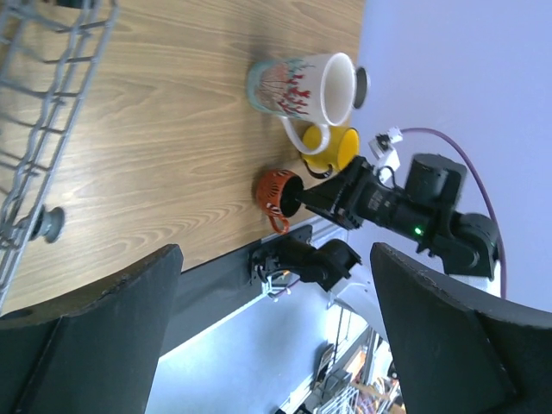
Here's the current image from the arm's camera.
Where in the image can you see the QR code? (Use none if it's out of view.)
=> none
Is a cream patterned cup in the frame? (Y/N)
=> Y
